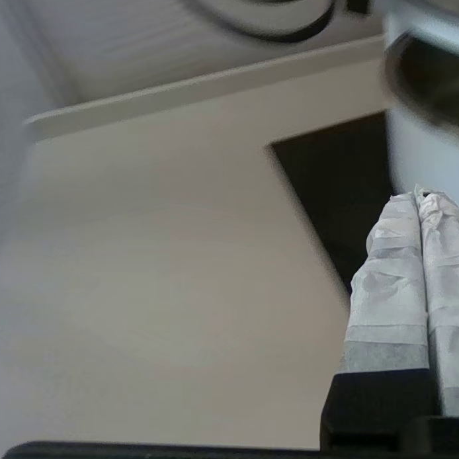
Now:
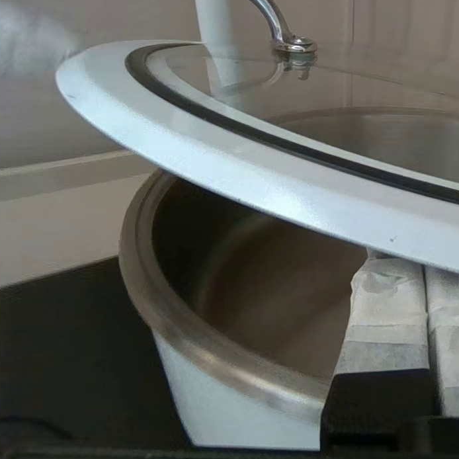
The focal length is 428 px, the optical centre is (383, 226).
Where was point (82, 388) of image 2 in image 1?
[341, 195]
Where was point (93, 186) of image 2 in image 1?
[294, 77]
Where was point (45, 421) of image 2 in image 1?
[328, 210]
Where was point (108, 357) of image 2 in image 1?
[349, 180]
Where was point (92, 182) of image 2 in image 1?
[293, 74]
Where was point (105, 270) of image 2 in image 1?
[327, 132]
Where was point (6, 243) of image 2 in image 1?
[256, 116]
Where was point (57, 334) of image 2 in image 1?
[313, 168]
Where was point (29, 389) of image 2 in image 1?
[311, 194]
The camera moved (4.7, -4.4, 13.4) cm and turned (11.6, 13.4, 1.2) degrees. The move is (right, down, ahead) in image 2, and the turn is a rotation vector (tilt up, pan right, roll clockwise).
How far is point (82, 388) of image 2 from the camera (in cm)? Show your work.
Same point in image 1: (341, 195)
Lens distortion: small
Without the rotation = (341, 195) rotated by (-11.6, -13.4, -1.2) degrees = (235, 285)
Disparity in x = 235 - 82 = 153 px
Pixels from centre = 235 - 383 = -148 px
Depth = (focal length * move right - pixels from centre * move ahead) / disparity = (428 * 4.7 - (-148) * 13.4) / 153 = (2011.6 - (-1983.2)) / 153 = 3994.8 / 153 = 26.1 cm
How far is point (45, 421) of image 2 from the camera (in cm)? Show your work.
Same point in image 1: (328, 210)
Lens distortion: small
Without the rotation = (328, 210) rotated by (-11.6, -13.4, -1.2) degrees = (220, 302)
Disparity in x = 220 - 45 = 175 px
Pixels from centre = 220 - 383 = -163 px
Depth = (focal length * move right - pixels from centre * move ahead) / disparity = (428 * 4.7 - (-163) * 13.4) / 175 = (2011.6 - (-2184.2)) / 175 = 4195.8 / 175 = 24.0 cm
